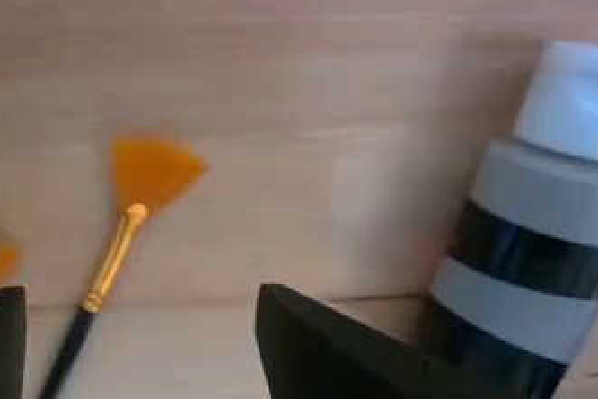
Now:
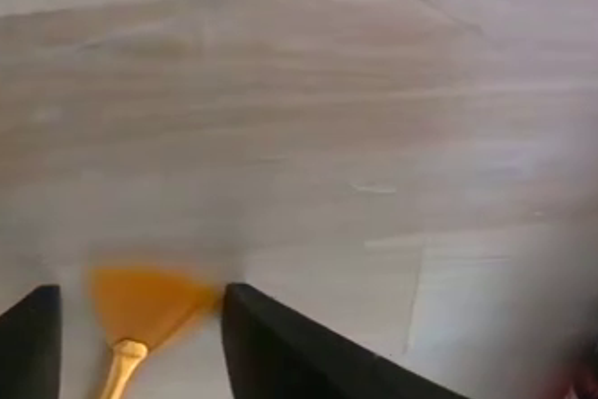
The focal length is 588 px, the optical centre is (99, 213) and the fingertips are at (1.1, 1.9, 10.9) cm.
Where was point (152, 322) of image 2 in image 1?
[154, 187]
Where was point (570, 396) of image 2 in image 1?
[445, 255]
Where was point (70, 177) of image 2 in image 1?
[90, 68]
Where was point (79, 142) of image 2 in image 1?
[98, 42]
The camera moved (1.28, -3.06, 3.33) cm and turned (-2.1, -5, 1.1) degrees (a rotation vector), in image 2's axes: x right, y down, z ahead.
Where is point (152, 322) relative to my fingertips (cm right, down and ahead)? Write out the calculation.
In image 1: (154, 187)
Lens distortion: small
Without the rotation = (154, 187) rotated by (2.1, 5, -1.1) degrees = (206, 163)
Shift in y = 163 - 322 = -159 px
Pixels from centre = 163 - 213 = -50 px
Depth = (focal length * move down - pixels from centre * move ahead) / shift = (588 * (-3.06) - (-50) * 3.33) / (-159) = (-1799.28 - (-166.5)) / (-159) = -1632.78 / (-159) = 10.3 cm
Right of the camera = (x - centre x) * depth / focal length = (152 - 99) * 10.3 / 588 = 0.9 cm
Down from the camera = (y - centre y) * depth / focal length = (322 - 213) * 10.3 / 588 = 1.9 cm
Offset = (right, down, depth) - fingertips = (0.9, 1.9, 10.3) - (1.1, 1.9, 10.9) = (-0.2, 0.0, -0.6) cm
Would closing now pinch that exact spot? yes
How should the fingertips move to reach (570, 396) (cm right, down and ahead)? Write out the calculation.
In image 1: (445, 255)
Lens distortion: small
Without the rotation = (445, 255) rotated by (2.1, 5, -1.1) degrees = (518, 228)
Shift in y = 228 - 396 = -168 px
Pixels from centre = 228 - 213 = 15 px
Depth = (focal length * move down - pixels from centre * move ahead) / shift = (588 * (-3.06) - 15 * 3.33) / (-168) = (-1799.28 - 49.95) / (-168) = -1849.23 / (-168) = 11.0 cm
Right of the camera: about 9.0 cm
Down from the camera: about 3.5 cm
Offset = (right, down, depth) - fingertips = (9.0, 3.5, 11.0) - (1.1, 1.9, 10.9) = (7.9, 1.6, 0.1) cm
Would closing now pinch that exact spot? no
